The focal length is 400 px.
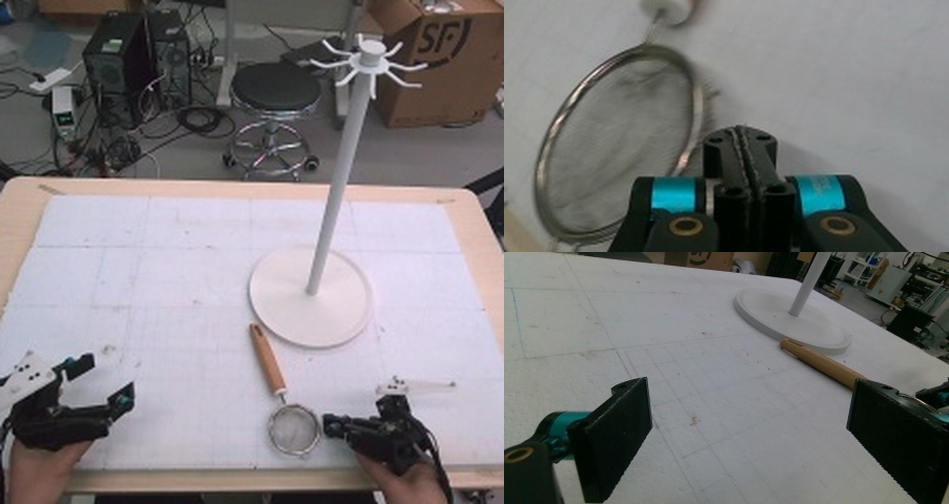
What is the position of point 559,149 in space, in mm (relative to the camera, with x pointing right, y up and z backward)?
(-67, -10, -155)

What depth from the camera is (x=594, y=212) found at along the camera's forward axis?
0.408 feet

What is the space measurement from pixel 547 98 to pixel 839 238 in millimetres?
156

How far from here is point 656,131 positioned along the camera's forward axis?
127 millimetres

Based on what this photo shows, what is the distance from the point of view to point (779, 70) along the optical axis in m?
0.125

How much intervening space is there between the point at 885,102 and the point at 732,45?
56 millimetres

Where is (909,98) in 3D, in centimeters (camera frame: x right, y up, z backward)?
(4.5, 0.7, -10.2)

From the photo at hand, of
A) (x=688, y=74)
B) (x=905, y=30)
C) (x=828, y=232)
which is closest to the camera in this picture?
(x=828, y=232)

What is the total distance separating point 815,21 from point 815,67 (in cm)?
1.7

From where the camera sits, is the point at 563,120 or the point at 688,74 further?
the point at 563,120

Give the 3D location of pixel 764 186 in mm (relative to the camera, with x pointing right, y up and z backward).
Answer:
(7, -11, -75)

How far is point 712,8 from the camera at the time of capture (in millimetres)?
152

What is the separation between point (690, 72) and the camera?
0.132 metres

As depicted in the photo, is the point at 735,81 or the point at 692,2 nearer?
the point at 735,81

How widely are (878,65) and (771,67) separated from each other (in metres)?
0.031

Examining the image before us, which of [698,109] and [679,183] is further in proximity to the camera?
[698,109]

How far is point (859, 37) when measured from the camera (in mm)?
117

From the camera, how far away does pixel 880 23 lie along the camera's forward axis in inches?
4.57

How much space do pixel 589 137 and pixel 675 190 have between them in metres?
0.081

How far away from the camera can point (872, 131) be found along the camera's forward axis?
10.3 cm

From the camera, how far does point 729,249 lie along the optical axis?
0.074 meters

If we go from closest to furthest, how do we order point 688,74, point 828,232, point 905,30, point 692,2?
point 828,232
point 905,30
point 688,74
point 692,2

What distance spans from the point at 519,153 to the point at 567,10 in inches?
3.26
